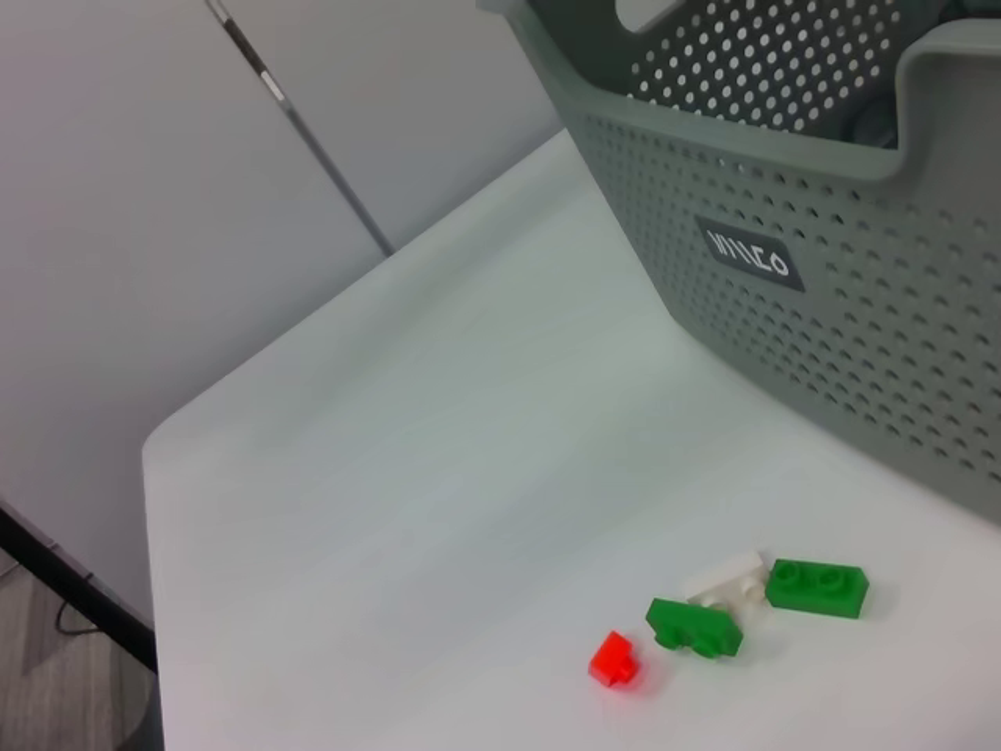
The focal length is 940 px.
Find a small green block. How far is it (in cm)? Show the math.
Location: (801, 585)
Edges: (769, 583), (865, 593)
Apparent size = √((865 - 769)² + (593 - 583)²) = 97 px
True size ≈ 3.3 cm
Depth = focal length · true size / apparent size = 940 · 3.3 / 97 = 32.0 cm
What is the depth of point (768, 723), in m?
0.315
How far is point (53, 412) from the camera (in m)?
0.768
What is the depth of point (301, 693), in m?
0.442
